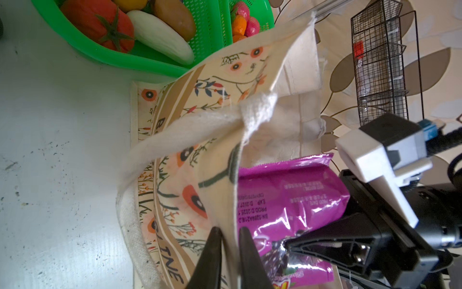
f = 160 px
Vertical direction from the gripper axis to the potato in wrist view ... up
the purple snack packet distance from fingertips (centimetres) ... 7.7
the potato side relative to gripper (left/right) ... left
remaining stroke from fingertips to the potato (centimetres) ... 30.4
